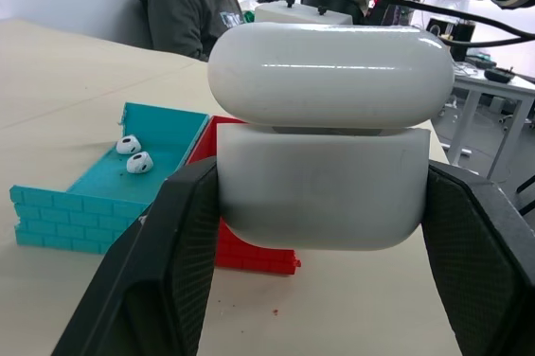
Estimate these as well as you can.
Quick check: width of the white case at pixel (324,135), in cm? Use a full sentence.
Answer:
Side to side, the width of the white case at pixel (324,135) is about 2.7 cm.
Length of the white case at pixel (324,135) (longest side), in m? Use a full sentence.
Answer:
Based on the photo, the length of the white case at pixel (324,135) is estimated at 0.049 m.
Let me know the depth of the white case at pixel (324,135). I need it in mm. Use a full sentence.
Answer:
The camera is separated from the white case at pixel (324,135) by 82 mm.
